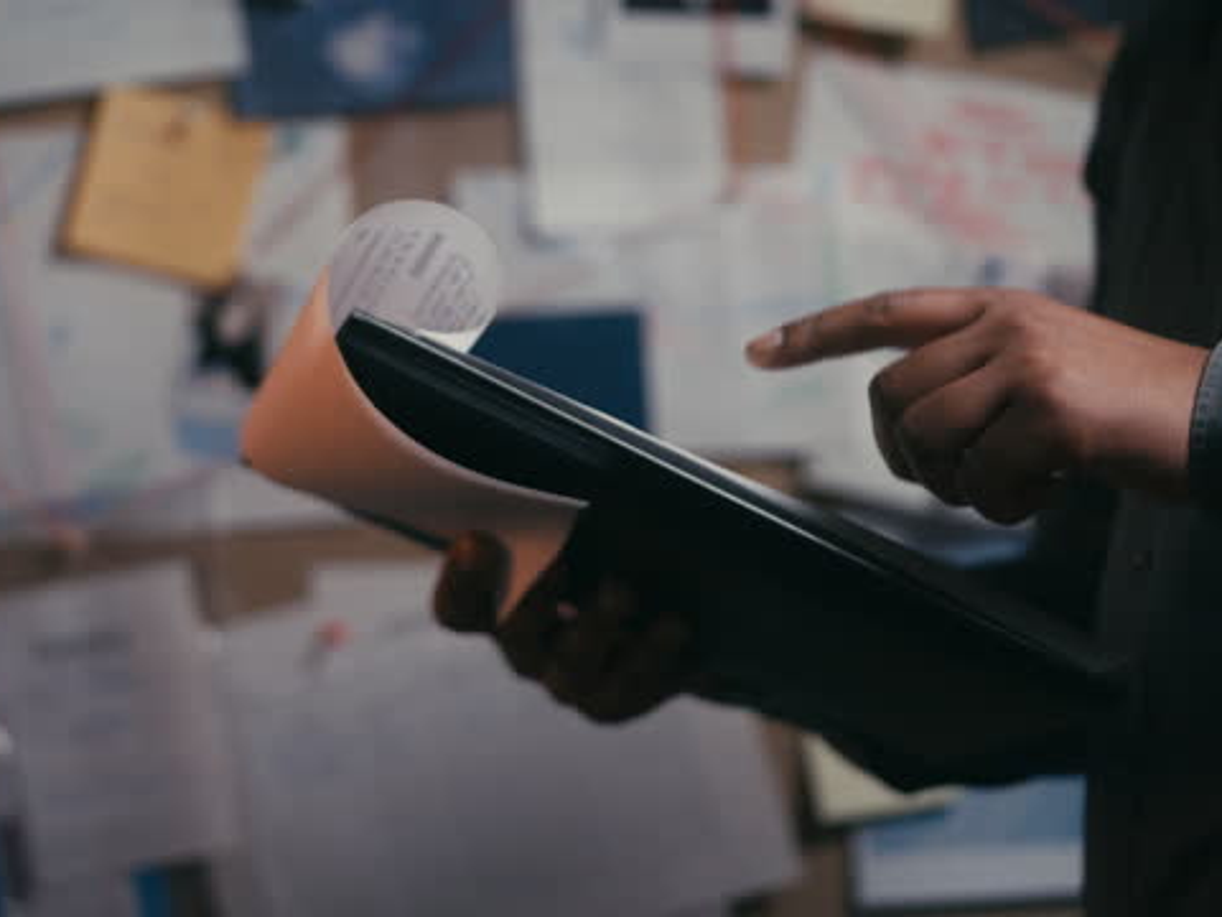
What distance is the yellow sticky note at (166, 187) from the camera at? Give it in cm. Maybe 81.7 cm.
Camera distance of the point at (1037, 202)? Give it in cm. It's 87.0 cm away.
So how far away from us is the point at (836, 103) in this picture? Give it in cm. 84.9 cm, roughly.
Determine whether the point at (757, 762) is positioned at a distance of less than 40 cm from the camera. No.
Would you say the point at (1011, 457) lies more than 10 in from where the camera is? Yes.
